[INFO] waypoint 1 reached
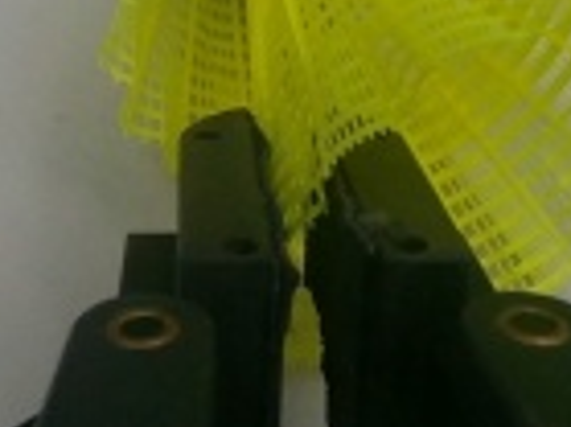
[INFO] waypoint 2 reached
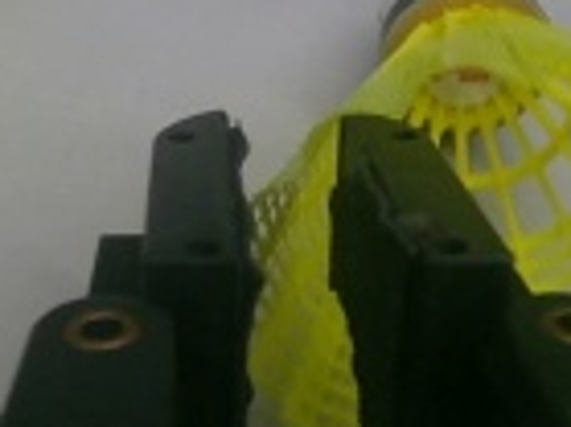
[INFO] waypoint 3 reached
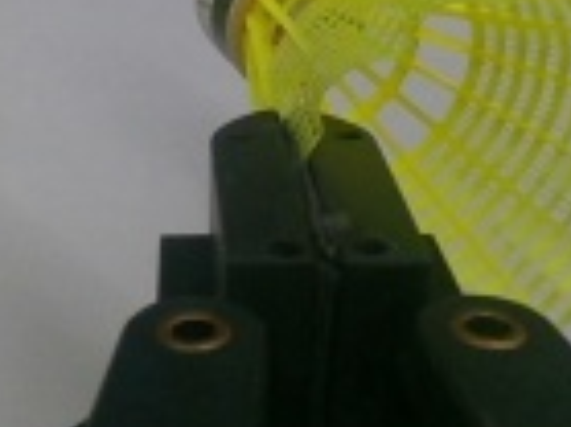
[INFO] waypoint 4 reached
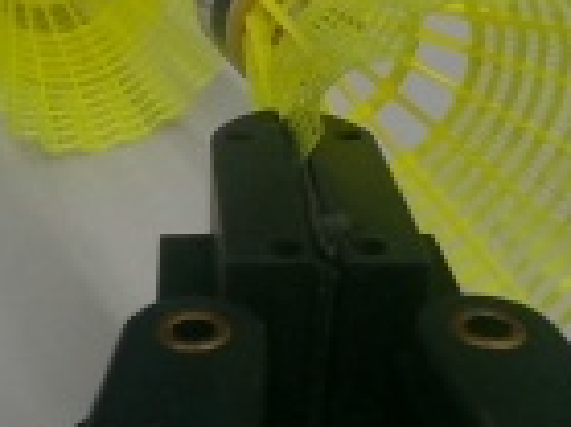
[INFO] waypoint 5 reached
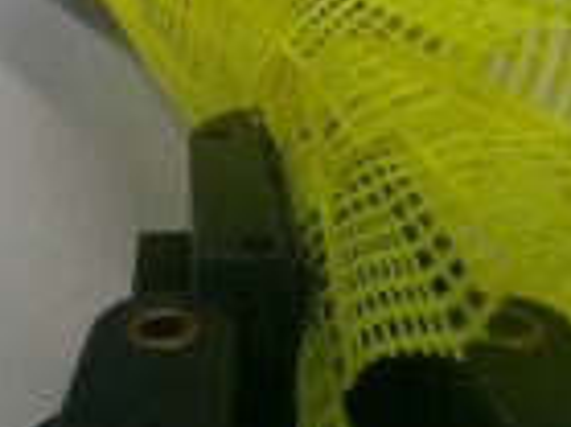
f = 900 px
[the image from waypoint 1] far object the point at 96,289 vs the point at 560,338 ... the point at 96,289
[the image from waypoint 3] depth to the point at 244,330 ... 7.1 cm
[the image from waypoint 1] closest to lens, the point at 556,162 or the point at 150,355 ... the point at 150,355
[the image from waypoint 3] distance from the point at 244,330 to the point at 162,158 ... 16.2 cm
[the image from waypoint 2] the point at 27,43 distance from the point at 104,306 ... 8.4 cm
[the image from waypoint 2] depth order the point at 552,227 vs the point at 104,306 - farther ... the point at 552,227
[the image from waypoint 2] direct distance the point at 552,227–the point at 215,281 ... 8.2 cm
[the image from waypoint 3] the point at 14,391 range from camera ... 17.9 cm
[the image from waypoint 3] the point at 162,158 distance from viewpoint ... 22.9 cm
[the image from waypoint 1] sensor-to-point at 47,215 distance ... 11.9 cm
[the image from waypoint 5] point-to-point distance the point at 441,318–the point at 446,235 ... 0.8 cm
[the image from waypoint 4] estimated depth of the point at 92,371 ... 18.5 cm
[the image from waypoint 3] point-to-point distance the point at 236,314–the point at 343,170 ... 2.8 cm
